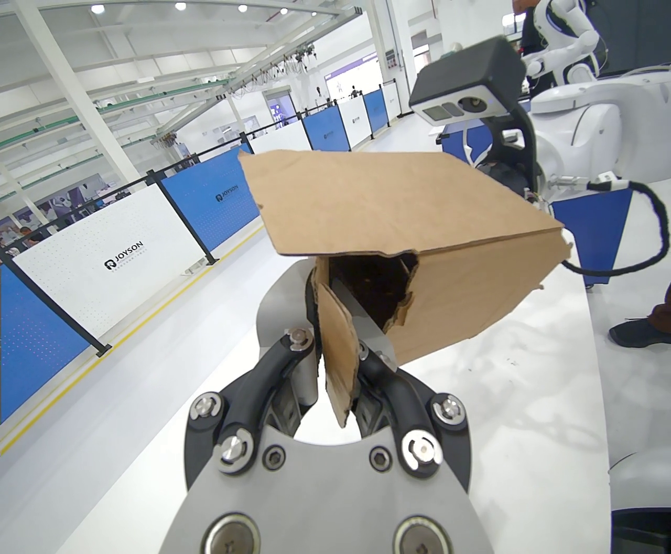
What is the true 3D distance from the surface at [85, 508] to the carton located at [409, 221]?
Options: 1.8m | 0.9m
1.8m

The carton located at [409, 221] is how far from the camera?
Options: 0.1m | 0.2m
0.1m

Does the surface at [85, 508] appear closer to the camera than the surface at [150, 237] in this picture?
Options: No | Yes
Yes

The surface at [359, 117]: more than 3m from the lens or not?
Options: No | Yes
Yes

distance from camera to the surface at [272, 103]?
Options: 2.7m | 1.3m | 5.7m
5.7m

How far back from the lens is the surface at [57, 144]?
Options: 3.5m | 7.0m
3.5m

